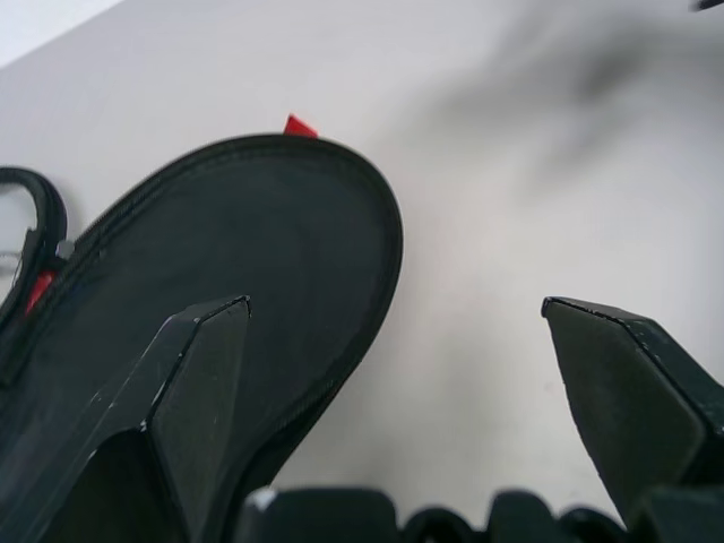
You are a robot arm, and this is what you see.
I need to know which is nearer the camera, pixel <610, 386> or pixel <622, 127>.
Pixel <610, 386> is closer.

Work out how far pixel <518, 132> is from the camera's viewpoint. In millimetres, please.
About 254 mm.

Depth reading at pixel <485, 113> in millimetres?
That's 266 mm.

